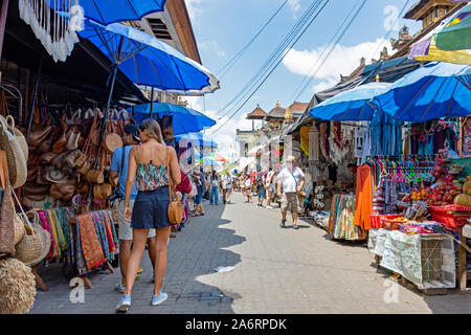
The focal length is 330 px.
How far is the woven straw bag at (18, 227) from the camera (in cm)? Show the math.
Edges: (15, 213), (16, 244)
True size ≈ 20.5 cm
Size in the image = √((16 − 15)² + (244 − 213)²) = 31 px
Depth = focal length × true size / size in the image = 330 × 20.5 / 31 = 218.2 cm
